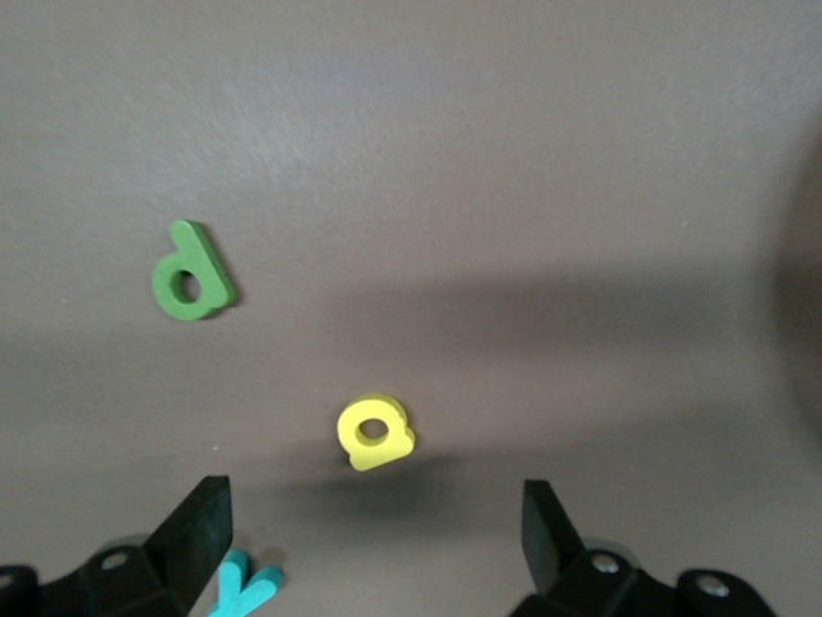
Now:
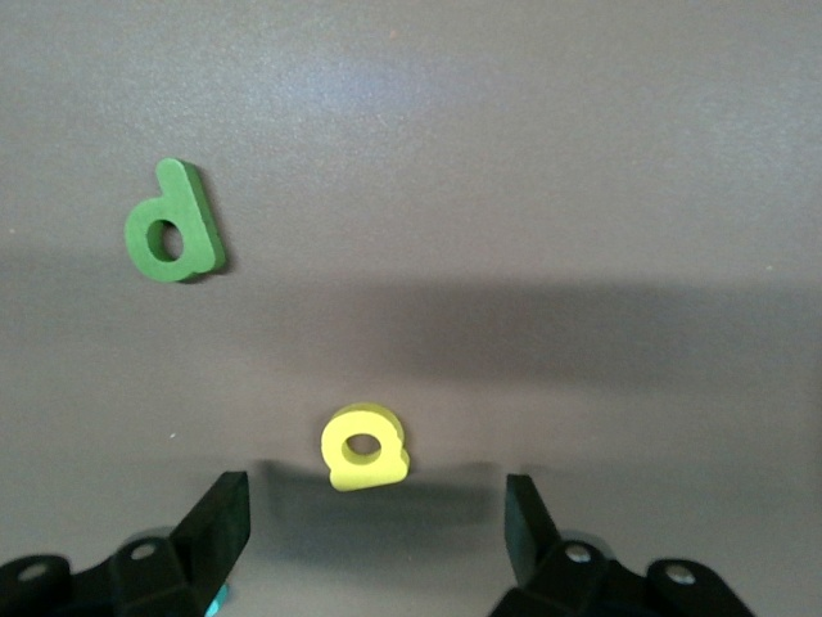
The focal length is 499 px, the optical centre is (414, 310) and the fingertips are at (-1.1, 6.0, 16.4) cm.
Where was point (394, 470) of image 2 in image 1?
[402, 447]
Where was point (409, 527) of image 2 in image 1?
[422, 494]
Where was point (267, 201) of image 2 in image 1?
[262, 240]
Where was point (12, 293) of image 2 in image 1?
[70, 352]
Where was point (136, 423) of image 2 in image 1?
[183, 442]
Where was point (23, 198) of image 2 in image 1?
[68, 273]
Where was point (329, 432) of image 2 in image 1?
[343, 421]
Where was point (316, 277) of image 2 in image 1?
[312, 295]
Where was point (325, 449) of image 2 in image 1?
[341, 435]
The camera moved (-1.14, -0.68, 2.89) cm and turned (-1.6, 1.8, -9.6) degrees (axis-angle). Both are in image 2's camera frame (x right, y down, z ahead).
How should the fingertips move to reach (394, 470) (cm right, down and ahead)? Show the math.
In image 1: (402, 447)
Lens distortion: small
With the camera's turn undone = (402, 447) rotated by (1.6, -1.8, 9.6) degrees = (365, 427)
Disparity in y = 427 - 470 = -43 px
Pixels from centre = 427 - 310 = 117 px
Depth = (focal length * move down - pixels from centre * move ahead) / disparity = (499 * (-0.68) - 117 * 2.89) / (-43) = (-339.32 - 338.13) / (-43) = -677.45 / (-43) = 15.8 cm
Right of the camera = (x - centre x) * depth / focal length = (394 - 414) * 15.8 / 499 = -0.6 cm
Down from the camera = (y - centre y) * depth / focal length = (470 - 310) * 15.8 / 499 = 5.1 cm
Offset = (right, down, depth) - fingertips = (-0.6, 5.1, 15.8) - (-1.1, 6.0, 16.4) = (0.5, -0.9, -0.6) cm
Between the fingers? yes
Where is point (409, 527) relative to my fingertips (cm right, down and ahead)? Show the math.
In image 1: (422, 494)
Lens distortion: small
With the camera's turn undone = (422, 494) rotated by (1.6, -1.8, 9.6) degrees = (377, 476)
Disparity in y = 476 - 527 = -51 px
Pixels from centre = 476 - 310 = 166 px
Depth = (focal length * move down - pixels from centre * move ahead) / disparity = (499 * (-0.68) - 166 * 2.89) / (-51) = (-339.32 - 479.74) / (-51) = -819.06 / (-51) = 16.1 cm
Right of the camera = (x - centre x) * depth / focal length = (409 - 414) * 16.1 / 499 = -0.2 cm
Down from the camera = (y - centre y) * depth / focal length = (527 - 310) * 16.1 / 499 = 7.0 cm
Offset = (right, down, depth) - fingertips = (-0.2, 7.0, 16.1) - (-1.1, 6.0, 16.4) = (0.9, 1.0, -0.3) cm
Between the fingers? maybe
